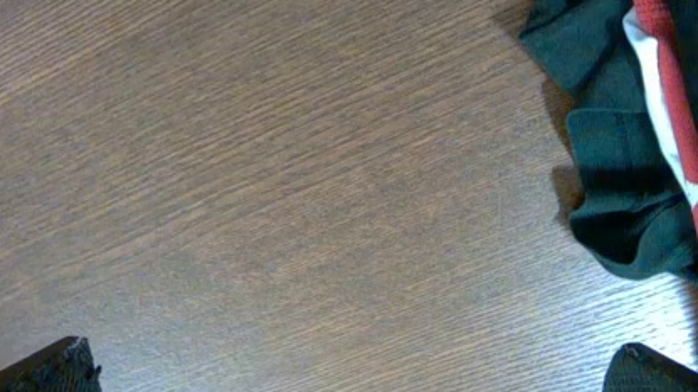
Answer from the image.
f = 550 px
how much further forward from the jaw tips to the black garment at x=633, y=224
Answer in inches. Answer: That'd be 5.4 inches.
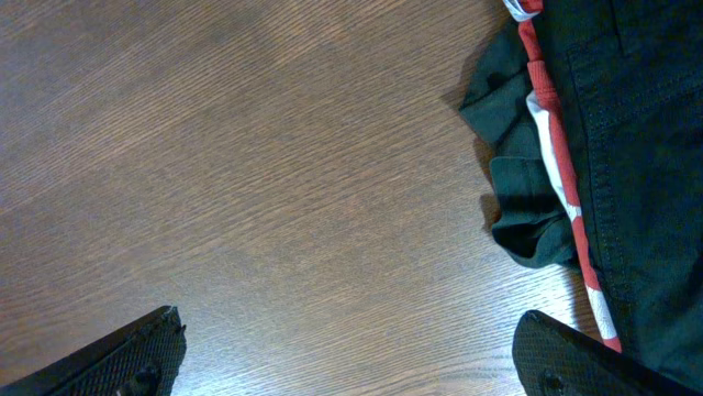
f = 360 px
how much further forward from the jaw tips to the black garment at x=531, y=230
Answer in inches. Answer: That'd be 5.4 inches.
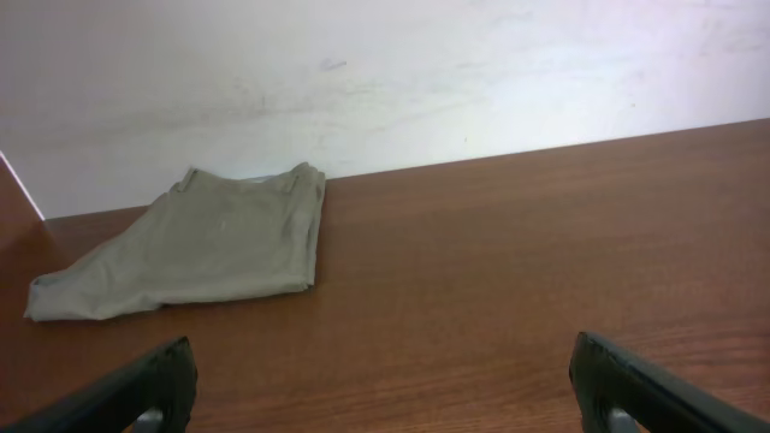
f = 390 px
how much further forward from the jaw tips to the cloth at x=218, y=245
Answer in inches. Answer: That'd be 12.4 inches.
